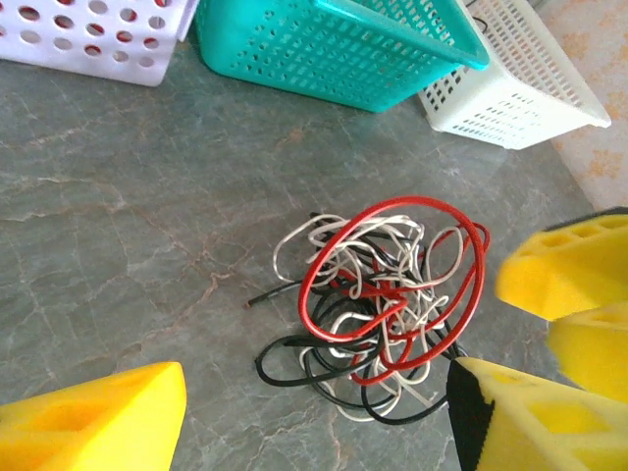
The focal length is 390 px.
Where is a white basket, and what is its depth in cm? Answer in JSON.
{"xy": [531, 97], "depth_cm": 37.9}
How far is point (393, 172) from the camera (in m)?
0.368
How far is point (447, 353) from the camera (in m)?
0.284
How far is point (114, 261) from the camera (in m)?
0.199
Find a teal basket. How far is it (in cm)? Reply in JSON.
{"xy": [365, 54], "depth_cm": 29.5}
